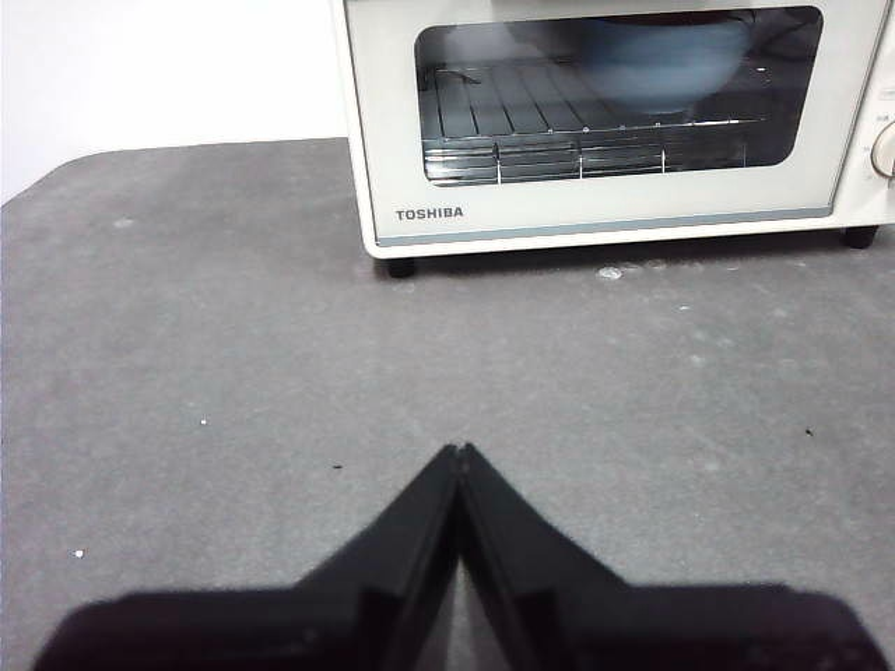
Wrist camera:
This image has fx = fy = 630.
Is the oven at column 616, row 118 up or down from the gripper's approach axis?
up
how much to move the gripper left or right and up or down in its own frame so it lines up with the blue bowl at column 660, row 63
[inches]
right by 4.4 inches, up by 3.5 inches
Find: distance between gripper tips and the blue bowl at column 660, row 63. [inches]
about 12.3 inches
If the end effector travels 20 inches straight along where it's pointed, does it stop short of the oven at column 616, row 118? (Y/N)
N
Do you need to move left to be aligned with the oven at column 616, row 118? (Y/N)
N
